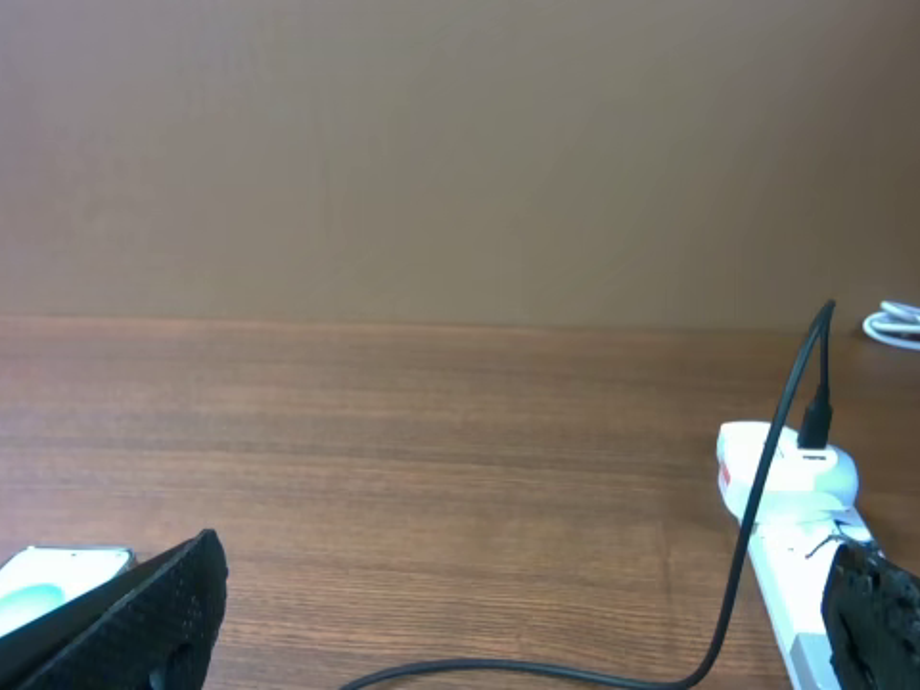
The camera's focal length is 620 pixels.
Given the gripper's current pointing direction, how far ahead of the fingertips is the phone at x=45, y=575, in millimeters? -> Around 171 millimeters.
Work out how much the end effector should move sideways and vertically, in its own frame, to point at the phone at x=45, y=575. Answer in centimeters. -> Left by 25.6 centimeters, down by 17.6 centimeters.
